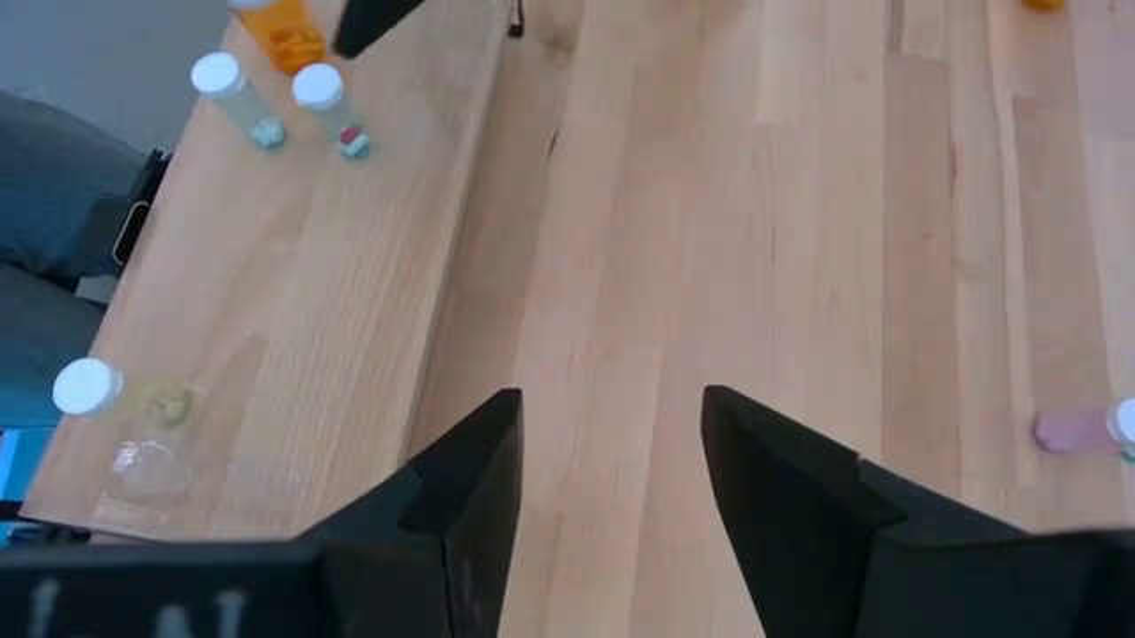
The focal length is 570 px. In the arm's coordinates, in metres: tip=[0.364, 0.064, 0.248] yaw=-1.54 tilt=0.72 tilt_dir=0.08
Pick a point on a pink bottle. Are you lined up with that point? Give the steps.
Pink bottle: at (1089, 431)
Going straight down, the gripper lands at: (602, 494)
Offset right in the image ≈ 0.269 m
Offset up in the image ≈ 0.030 m
Image right, in the arm's axes = (cos(yaw), sin(yaw)) = (cos(-1.54), sin(-1.54)) = (0.031, -1.000)
Image up, in the arm's axes = (-sin(yaw), cos(yaw)) = (1.000, 0.031)
Move = offset right × image right + offset up × image up = 0.269 × (0.031, -1.000) + 0.030 × (1.000, 0.031) = (0.038, -0.268) m
Goal = tip + move = (0.364, 0.064) + (0.038, -0.268) = (0.402, -0.204) m
Length of the move = √(0.038² + (-0.268)²) = 0.271 m
Lined up (within 0.02 m)? 0.271 ≥ 0.02, so no
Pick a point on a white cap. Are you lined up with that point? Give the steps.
White cap: at (89, 381)
Going straight down, the gripper lands at: (602, 494)
Offset right in the image ≈ -0.243 m
Offset up in the image ≈ 0.043 m
Image right, in the arm's axes = (cos(yaw), sin(yaw)) = (cos(-1.54), sin(-1.54)) = (0.031, -1.000)
Image up, in the arm's axes = (-sin(yaw), cos(yaw)) = (1.000, 0.031)
Move = offset right × image right + offset up × image up = -0.243 × (0.031, -1.000) + 0.043 × (1.000, 0.031) = (0.035, 0.244) m
Goal = tip + move = (0.364, 0.064) + (0.035, 0.244) = (0.399, 0.308) m
Length of the move = √(0.035² + 0.244²) = 0.246 m
Lined up (within 0.02 m)? 0.246 ≥ 0.02, so no
